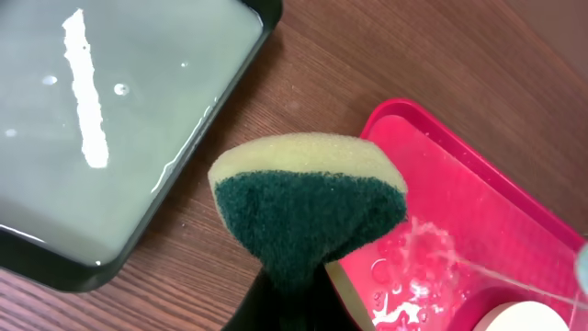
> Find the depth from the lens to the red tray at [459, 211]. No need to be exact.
~13 in
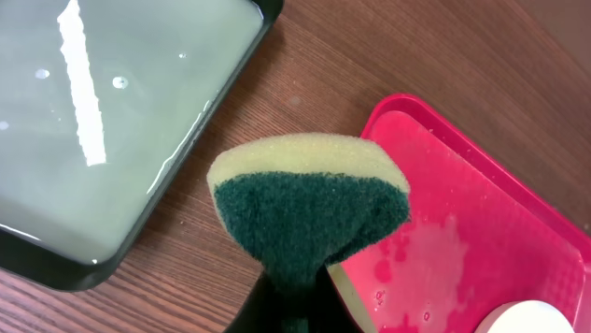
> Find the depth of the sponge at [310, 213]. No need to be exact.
~3 in
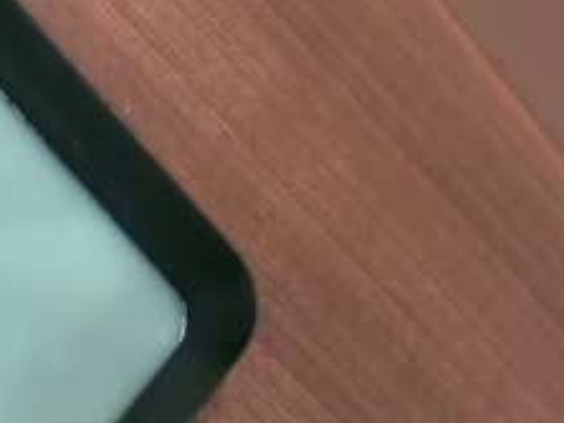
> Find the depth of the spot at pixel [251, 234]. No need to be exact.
~14 in
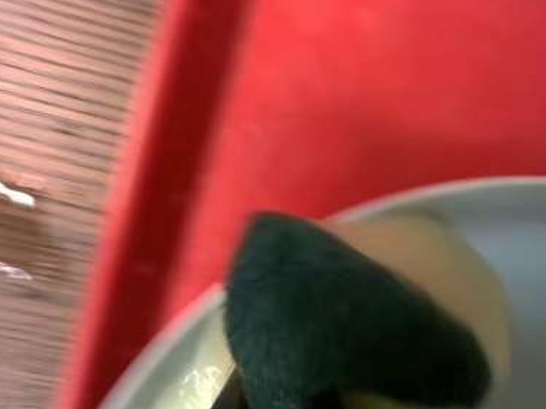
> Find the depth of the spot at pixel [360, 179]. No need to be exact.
~4 in
